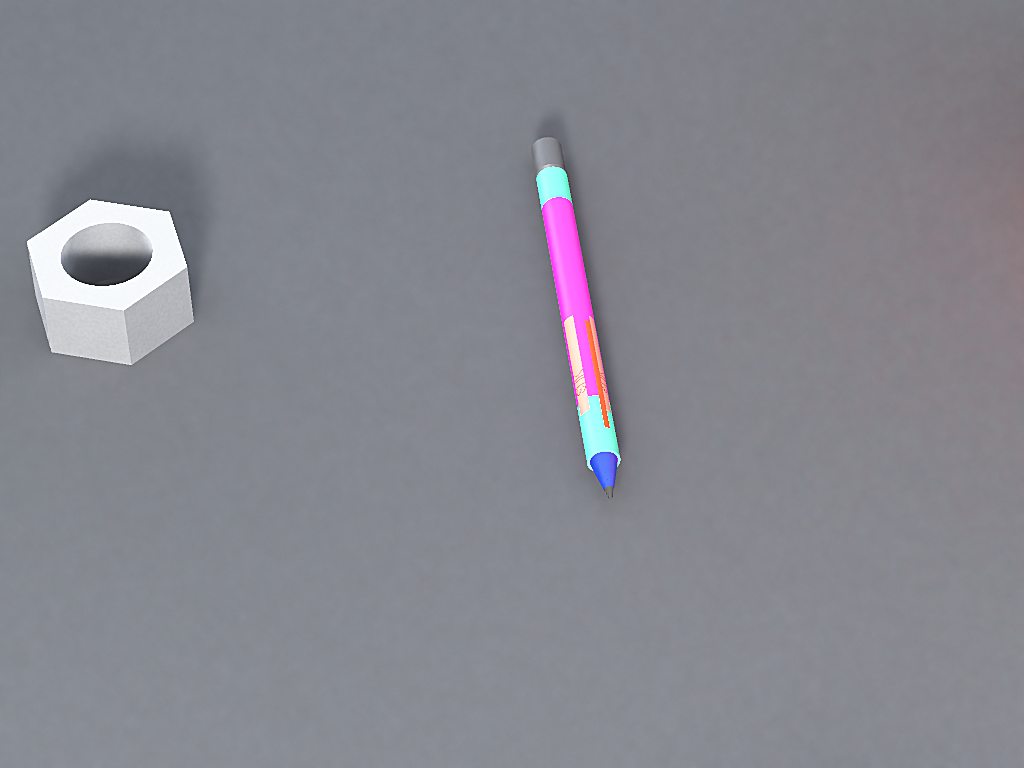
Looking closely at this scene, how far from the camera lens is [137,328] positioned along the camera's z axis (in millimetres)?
806

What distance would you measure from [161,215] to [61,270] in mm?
27

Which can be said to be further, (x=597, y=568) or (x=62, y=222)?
(x=62, y=222)

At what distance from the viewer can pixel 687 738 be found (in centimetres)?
73.3

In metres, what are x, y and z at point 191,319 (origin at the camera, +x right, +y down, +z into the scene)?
(-0.071, -0.014, 0.819)

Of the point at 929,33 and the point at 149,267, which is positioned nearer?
the point at 149,267

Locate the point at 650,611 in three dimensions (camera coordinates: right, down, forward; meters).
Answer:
(0.028, 0.046, 0.757)

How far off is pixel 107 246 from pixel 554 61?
0.404 feet

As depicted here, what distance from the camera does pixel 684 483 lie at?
0.78 metres

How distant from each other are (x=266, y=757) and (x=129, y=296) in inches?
4.75

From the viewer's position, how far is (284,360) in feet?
2.66

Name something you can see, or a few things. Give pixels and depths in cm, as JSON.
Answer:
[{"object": "nut", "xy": [105, 255], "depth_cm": 82.5}]

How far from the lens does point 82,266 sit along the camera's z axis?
82.4 cm

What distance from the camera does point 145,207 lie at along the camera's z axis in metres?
0.85

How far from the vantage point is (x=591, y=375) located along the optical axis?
79.5 cm

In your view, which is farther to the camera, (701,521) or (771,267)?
(771,267)

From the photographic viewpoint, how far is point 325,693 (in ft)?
2.44

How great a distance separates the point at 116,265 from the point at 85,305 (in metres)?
0.03
